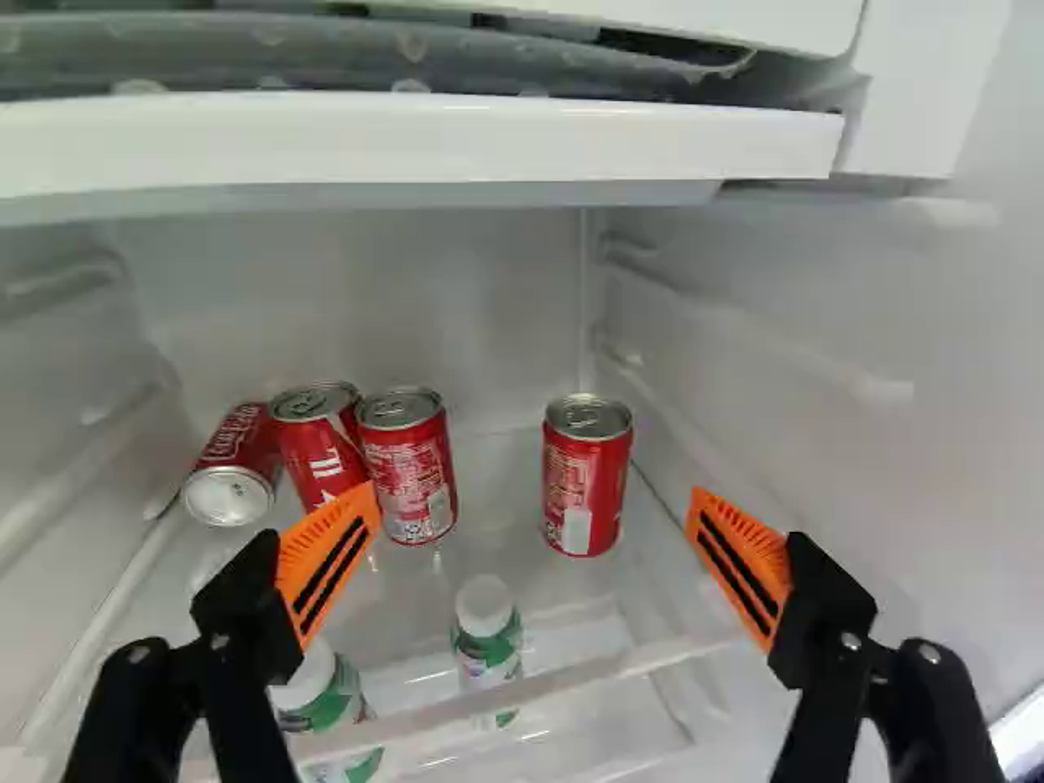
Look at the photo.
[request] Length of the upright red can at (589,477)?
[reply] approximately 4.4 inches
[request] Give me the width of the upright red can at (589,477), please.
[reply] approximately 2.1 inches
[request] Estimate, in the real 3D scene, the distance from the slightly tilted can at (320,447) to the white-capped bottle at (488,640).
[reply] approximately 6.9 inches
